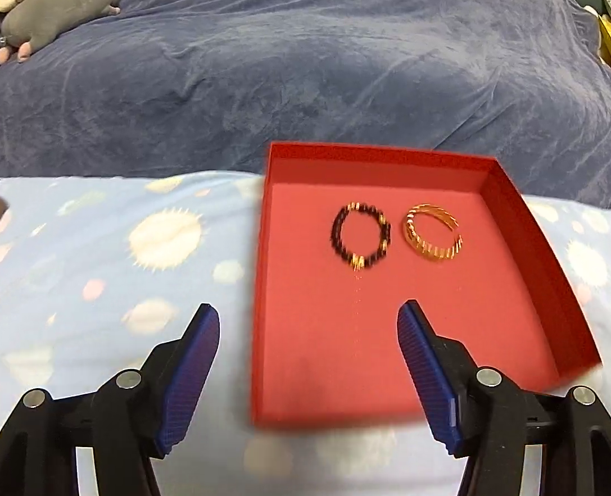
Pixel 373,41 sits 27.0 inches from the camera.
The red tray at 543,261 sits 9.9 inches from the camera.
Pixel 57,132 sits 26.7 inches from the camera.
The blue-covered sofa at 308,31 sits 27.2 inches from the camera.
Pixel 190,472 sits 6.7 inches from the camera.
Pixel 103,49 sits 24.4 inches from the camera.
